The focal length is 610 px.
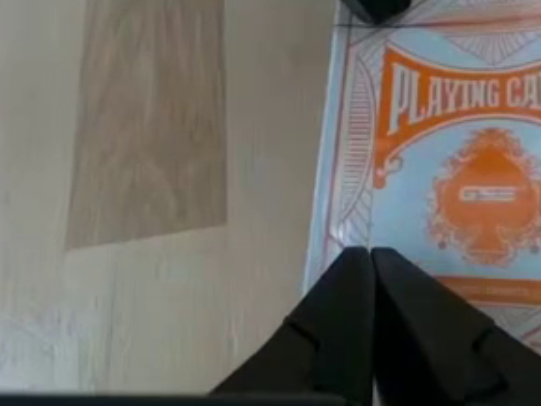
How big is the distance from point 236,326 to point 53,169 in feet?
0.20

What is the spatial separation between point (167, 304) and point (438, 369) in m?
0.07

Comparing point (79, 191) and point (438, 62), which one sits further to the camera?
point (79, 191)

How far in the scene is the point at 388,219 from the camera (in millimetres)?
115

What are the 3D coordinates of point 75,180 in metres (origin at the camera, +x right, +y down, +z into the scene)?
(-0.044, -0.005, 0.144)

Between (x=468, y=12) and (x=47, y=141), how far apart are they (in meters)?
0.10

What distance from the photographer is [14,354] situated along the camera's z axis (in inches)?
5.39

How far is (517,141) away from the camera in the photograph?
0.11 metres

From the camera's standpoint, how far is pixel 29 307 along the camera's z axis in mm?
138

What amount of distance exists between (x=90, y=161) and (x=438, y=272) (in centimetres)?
8.3

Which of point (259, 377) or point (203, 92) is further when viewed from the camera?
point (203, 92)

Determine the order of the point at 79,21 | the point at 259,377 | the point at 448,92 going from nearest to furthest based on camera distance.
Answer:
1. the point at 259,377
2. the point at 448,92
3. the point at 79,21

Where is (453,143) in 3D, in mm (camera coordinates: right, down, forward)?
(36, -12, 116)

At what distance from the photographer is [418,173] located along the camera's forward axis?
4.56 inches

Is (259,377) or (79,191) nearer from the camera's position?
(259,377)

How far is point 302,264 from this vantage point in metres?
0.12

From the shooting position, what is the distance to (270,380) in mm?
62

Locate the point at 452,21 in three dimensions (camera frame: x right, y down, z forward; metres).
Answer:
(0.037, -0.037, 0.120)

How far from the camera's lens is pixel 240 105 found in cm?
13.5

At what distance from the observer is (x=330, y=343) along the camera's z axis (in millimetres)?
71

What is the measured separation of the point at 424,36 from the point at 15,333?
10.8 cm

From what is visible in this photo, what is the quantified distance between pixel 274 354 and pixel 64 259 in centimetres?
8.2

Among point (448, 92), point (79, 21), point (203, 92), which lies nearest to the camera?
point (448, 92)
